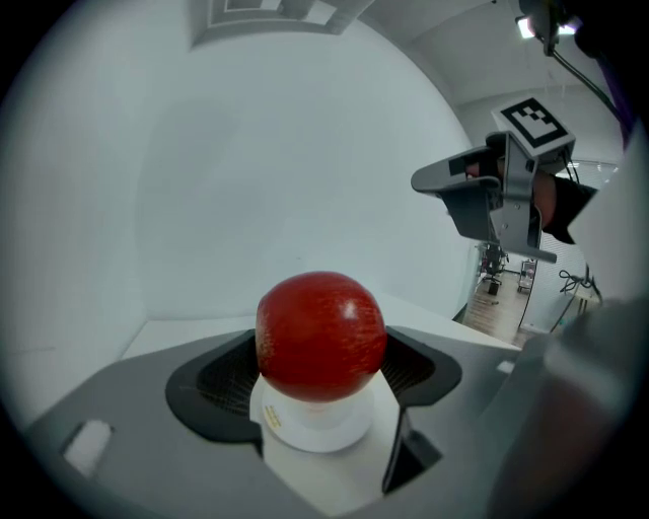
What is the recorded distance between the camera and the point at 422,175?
16.5 centimetres

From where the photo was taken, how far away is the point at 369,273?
549 millimetres

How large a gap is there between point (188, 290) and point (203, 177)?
0.913 feet

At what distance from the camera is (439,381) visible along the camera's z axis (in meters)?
0.034

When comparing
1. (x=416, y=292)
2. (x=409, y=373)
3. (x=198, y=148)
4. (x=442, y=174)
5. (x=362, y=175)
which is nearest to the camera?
(x=409, y=373)

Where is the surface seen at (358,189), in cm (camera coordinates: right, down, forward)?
(11.1, -22.7, 47.4)

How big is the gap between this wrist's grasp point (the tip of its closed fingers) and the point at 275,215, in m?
0.338

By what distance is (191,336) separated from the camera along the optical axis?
268 millimetres

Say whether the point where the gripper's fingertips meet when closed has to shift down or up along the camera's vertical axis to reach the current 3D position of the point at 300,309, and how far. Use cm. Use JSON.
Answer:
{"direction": "up", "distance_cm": 3.2}

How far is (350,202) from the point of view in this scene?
46.8 centimetres

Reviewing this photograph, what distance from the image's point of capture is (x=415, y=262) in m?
0.677

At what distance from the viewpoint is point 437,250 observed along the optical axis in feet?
2.544

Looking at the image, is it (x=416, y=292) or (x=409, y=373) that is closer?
(x=409, y=373)

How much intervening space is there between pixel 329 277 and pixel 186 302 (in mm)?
448

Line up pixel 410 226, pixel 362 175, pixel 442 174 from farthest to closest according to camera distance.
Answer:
pixel 410 226
pixel 362 175
pixel 442 174

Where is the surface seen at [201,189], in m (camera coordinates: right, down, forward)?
(-0.282, -0.157, 0.277)

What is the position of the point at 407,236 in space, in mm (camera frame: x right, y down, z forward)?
(358, -91, 616)

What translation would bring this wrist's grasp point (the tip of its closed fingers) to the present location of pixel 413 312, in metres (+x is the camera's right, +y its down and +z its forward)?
(0.265, 0.118, 0.310)

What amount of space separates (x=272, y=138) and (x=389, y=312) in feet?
1.944

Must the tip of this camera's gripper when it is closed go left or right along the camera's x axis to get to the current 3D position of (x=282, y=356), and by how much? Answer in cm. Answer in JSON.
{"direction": "left", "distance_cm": 2.6}

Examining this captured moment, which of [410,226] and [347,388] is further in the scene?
[410,226]

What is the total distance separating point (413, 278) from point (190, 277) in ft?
2.840

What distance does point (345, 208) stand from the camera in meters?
0.463

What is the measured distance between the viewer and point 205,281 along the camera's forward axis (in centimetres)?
32.8

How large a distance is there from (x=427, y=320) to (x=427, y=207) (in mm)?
577

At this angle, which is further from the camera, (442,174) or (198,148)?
(198,148)

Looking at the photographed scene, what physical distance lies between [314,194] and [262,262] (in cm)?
23.6
